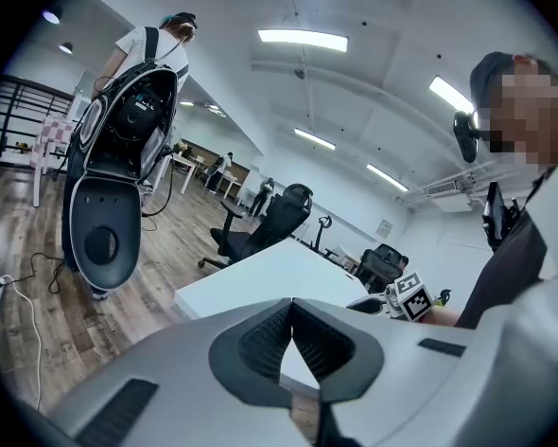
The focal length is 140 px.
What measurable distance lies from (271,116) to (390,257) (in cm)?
475.4

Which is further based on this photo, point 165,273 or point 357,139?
point 357,139

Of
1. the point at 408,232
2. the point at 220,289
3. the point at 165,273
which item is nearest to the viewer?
the point at 220,289

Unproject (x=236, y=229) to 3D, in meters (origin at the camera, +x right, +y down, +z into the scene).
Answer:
(-0.877, 0.126, 2.936)

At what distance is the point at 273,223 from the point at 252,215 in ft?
12.29

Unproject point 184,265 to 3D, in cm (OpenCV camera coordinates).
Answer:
(-89.5, 39.2, 120.6)

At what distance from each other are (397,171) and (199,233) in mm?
4645

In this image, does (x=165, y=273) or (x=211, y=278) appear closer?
(x=211, y=278)

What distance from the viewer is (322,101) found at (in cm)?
268.0

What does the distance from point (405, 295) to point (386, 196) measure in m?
5.07

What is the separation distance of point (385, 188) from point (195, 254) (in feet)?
17.12

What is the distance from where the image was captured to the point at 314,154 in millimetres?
4594

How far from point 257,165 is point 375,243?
4913 millimetres

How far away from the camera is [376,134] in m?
2.61

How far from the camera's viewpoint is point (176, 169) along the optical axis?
4.88 metres

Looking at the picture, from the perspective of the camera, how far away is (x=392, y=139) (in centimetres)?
241.5

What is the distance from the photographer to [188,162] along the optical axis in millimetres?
2733

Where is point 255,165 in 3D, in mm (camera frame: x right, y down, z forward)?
(-861, -2134, 5048)

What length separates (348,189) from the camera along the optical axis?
169.36 inches

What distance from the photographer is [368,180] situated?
4125 millimetres

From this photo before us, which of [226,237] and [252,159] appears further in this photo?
[252,159]

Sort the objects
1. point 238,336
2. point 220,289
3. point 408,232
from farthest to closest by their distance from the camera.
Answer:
point 408,232, point 220,289, point 238,336

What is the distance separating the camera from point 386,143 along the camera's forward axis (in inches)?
103.38
